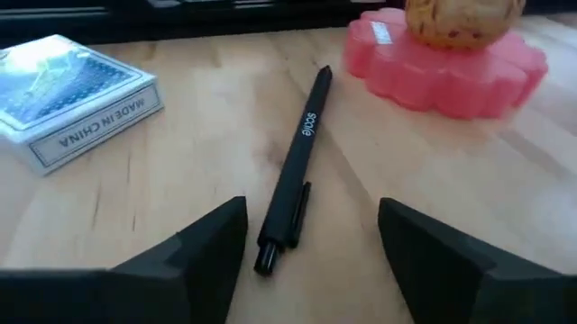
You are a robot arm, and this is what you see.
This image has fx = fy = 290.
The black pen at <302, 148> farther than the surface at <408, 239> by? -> My estimate is 46 mm.
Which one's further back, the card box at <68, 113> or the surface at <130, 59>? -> The surface at <130, 59> is deeper.
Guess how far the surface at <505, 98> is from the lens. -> Maybe 156 mm.
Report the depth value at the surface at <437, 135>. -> It's about 146 mm away.
